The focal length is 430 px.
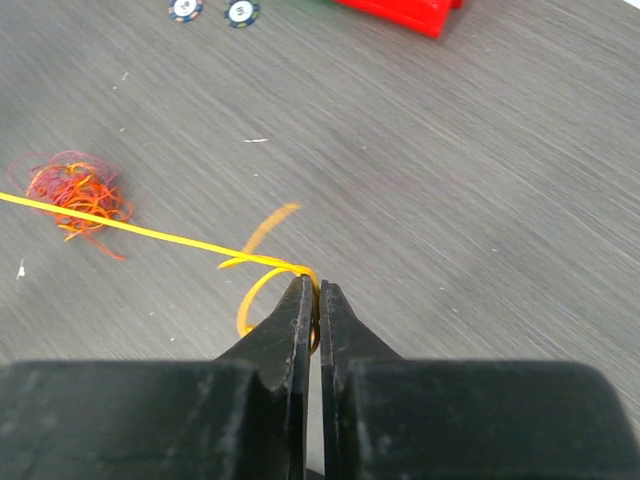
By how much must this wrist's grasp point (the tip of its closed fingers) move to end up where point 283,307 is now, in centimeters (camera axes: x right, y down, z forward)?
(-0.9, 0.1, -3.3)

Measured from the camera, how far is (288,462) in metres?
0.066

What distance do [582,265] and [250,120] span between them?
0.343 metres

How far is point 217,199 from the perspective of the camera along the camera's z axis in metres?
0.443

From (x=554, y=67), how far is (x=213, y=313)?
401 mm

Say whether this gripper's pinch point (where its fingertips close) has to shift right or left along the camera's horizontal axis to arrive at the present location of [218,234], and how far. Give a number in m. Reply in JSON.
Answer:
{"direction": "left", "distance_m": 0.100}

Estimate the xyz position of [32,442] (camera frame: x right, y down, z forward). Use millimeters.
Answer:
(-21, 15, 31)

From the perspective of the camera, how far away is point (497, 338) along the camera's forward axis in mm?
364

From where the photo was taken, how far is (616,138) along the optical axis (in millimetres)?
379

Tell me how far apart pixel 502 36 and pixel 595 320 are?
279mm

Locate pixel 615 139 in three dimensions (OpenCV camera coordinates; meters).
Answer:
(0.264, -0.090, 0.379)

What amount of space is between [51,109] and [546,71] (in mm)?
541

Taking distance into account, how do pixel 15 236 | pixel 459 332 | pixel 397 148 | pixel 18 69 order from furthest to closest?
pixel 18 69 > pixel 15 236 > pixel 397 148 > pixel 459 332

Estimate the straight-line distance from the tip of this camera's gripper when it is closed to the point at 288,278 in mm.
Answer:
264

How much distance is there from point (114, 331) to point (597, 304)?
0.447m

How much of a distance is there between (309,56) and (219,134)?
4.96 inches

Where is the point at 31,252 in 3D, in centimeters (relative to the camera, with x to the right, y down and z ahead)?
(-31.6, 1.4, 47.4)

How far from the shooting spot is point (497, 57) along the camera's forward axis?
0.416 meters

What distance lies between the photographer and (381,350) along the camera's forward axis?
0.287ft

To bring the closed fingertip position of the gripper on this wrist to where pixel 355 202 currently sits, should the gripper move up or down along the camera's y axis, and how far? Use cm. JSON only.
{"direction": "up", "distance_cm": 5.3}

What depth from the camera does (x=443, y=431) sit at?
31 millimetres

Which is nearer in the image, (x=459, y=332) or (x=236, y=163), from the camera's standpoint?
(x=459, y=332)

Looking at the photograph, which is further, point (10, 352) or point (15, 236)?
point (15, 236)

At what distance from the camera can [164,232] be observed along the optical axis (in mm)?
446

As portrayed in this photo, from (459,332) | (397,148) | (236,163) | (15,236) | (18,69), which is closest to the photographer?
(459,332)

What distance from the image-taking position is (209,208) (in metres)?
0.442

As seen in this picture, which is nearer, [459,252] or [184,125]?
[459,252]
